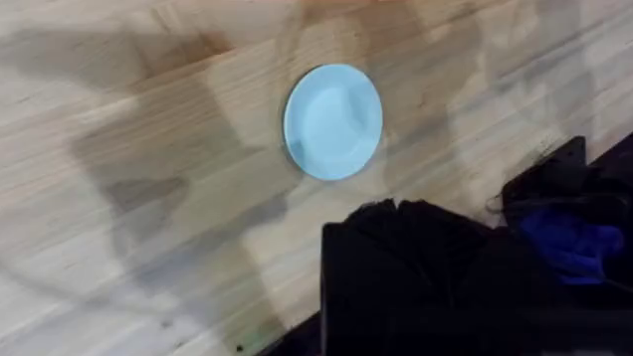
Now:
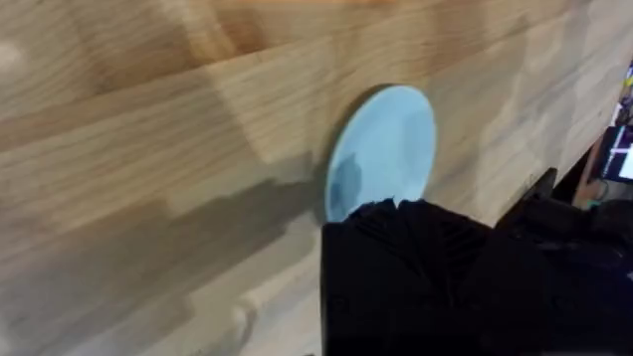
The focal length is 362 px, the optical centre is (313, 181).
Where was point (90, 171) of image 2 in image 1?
[145, 113]
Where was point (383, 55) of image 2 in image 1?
[319, 46]
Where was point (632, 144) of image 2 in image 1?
out of view
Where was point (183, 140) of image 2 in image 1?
[189, 99]
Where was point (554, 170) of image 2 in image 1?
[581, 138]
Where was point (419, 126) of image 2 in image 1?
[362, 92]
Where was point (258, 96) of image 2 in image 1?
[230, 76]
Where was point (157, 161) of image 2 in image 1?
[177, 109]
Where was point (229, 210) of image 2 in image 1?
[221, 140]
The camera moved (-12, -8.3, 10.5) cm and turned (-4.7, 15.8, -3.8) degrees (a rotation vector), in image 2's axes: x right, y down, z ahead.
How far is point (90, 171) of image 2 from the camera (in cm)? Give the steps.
Same point in image 1: (145, 113)
Lens distortion: small
Corrected for the turn = (145, 113) rotated by (4.7, -15.8, 3.8) degrees = (3, 47)
Parallax in y = 47 - 171 = -124 px
Pixels from centre = 47 - 181 = -134 px
Depth = (focal length * move down - pixels from centre * move ahead) / parallax = (362 * (-8.3) - (-134) * 10.5) / (-124) = (-3004.6 - (-1407)) / (-124) = -1597.6 / (-124) = 12.9 cm
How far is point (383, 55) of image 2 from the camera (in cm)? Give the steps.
Same point in image 1: (319, 46)
Lens distortion: small
Corrected for the turn = (319, 46) rotated by (4.7, -15.8, 3.8) degrees = (226, 3)
Parallax in x = 226 - 383 = -157 px
Pixels from centre = 226 - 313 = -87 px
Depth = (focal length * move right - pixels from centre * move ahead) / parallax = (362 * (-12) - (-87) * 10.5) / (-157) = (-4344 - (-913.5)) / (-157) = -3430.5 / (-157) = 21.9 cm
